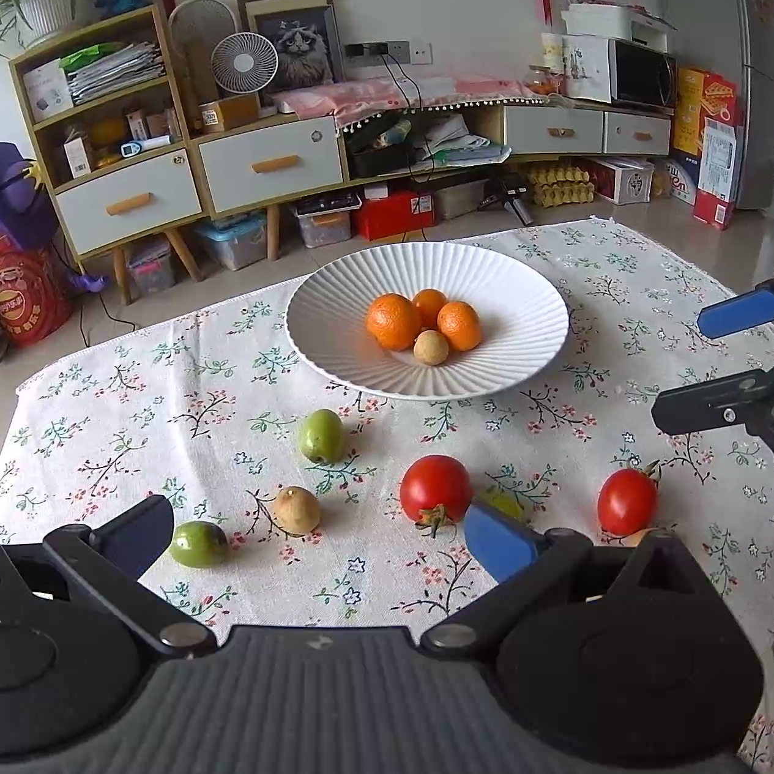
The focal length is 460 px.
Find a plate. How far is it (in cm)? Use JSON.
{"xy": [521, 311], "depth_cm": 32.2}
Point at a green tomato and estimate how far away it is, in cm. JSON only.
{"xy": [198, 543], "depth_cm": 22.6}
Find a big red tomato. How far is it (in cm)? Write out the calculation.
Pixel: (436, 491)
Edges: (404, 511), (467, 472)
Apparent span = sqrt((467 - 404)^2 + (511 - 472)^2) = 74 px
Real span ≈ 3.8 cm
Depth = focal length * real span / apparent span = 460 * 3.8 / 74 = 23.6 cm
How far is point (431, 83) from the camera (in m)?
1.05
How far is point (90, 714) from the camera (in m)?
0.04
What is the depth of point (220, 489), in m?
0.28
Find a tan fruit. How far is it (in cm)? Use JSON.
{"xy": [429, 347], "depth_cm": 30.7}
